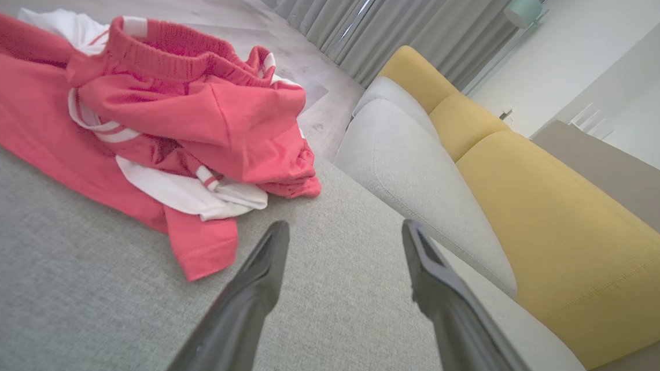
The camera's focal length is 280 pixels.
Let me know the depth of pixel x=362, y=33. 131.5in.
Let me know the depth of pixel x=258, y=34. 87.8in.
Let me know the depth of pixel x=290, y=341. 7.2in.
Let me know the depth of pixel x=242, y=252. 8.2in.
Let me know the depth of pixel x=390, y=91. 74.8in.
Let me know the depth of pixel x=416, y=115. 69.5in.
